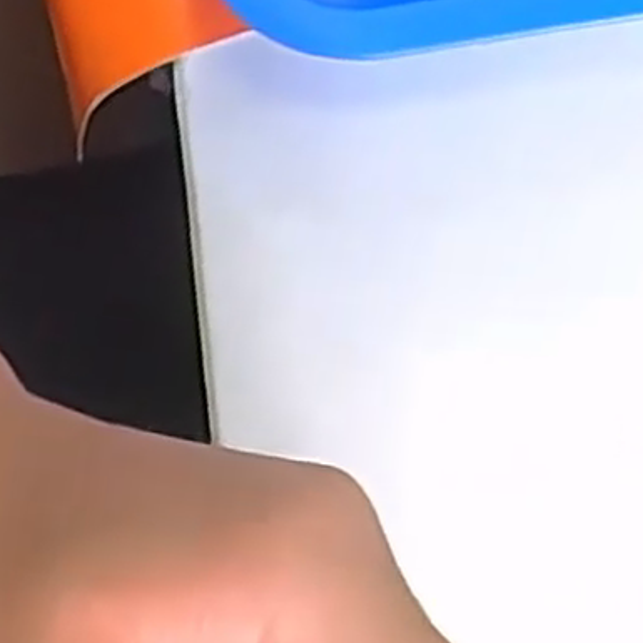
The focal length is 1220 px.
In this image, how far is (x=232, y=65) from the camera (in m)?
0.350

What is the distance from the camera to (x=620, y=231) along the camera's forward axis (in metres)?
0.349

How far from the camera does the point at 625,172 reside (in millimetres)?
348

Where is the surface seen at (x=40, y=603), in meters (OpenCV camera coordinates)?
(-0.046, 0.046, 0.199)

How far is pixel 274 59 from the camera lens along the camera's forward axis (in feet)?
1.153

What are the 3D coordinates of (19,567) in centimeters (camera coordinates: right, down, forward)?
(-5.1, 4.1, 20.4)

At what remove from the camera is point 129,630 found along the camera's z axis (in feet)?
0.642

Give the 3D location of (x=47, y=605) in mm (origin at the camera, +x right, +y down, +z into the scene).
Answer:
(-45, 46, 199)

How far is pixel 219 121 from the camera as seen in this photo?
342 millimetres

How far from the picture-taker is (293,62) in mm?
351

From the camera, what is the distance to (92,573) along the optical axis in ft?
0.651

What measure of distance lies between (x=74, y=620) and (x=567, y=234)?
0.196m

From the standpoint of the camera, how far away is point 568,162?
342mm
